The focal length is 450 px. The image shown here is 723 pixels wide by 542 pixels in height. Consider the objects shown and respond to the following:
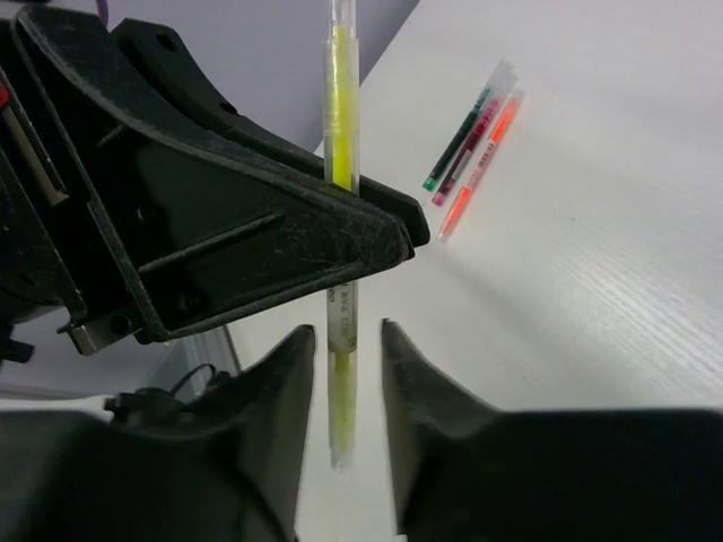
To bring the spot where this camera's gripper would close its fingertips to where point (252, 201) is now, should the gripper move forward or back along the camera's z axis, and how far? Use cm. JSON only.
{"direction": "back", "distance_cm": 2.5}

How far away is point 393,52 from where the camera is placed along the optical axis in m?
0.559

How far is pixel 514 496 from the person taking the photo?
0.031 meters

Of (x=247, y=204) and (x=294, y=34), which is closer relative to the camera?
(x=247, y=204)

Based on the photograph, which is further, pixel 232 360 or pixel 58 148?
pixel 232 360

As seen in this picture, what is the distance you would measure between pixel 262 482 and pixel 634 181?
32.5 cm

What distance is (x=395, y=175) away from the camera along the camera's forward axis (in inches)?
18.82

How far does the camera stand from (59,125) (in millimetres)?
125

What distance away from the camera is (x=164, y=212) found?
13.4 centimetres

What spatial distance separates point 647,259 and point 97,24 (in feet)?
1.013

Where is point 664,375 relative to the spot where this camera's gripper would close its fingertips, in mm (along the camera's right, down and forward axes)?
(180, 40, 107)

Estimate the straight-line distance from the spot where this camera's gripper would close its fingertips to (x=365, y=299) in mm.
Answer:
300

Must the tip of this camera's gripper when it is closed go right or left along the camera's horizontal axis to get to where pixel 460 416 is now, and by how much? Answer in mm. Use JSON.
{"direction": "right", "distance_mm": 21}

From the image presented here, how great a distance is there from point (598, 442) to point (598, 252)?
0.311m

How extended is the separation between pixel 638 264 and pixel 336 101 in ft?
0.822

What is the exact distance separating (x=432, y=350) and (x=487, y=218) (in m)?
0.122

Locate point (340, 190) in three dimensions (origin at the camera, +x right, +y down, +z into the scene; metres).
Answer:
(-0.006, -0.023, 0.122)

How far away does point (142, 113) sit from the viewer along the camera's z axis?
0.395 ft

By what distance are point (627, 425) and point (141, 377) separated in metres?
0.862

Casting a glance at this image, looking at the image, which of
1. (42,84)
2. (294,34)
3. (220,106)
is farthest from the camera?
(294,34)

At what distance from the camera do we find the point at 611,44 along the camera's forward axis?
353 millimetres

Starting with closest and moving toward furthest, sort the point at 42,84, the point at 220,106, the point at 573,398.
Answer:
the point at 42,84, the point at 220,106, the point at 573,398

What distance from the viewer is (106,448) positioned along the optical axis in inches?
1.36

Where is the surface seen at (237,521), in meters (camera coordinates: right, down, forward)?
(-0.018, 0.036, 0.065)

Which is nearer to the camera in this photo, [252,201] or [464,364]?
[252,201]

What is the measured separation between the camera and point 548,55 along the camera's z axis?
393 millimetres

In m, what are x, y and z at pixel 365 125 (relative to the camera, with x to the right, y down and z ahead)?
(0.002, -0.182, 0.547)
